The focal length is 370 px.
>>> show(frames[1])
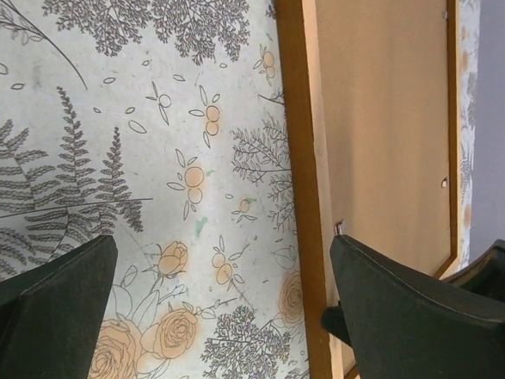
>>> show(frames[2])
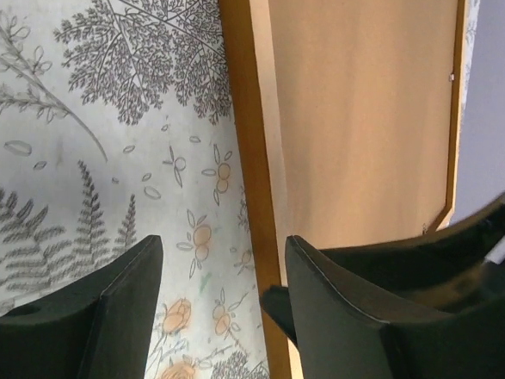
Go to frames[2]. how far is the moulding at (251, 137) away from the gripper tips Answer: 7.5cm
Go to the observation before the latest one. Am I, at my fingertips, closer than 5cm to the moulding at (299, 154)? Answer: No
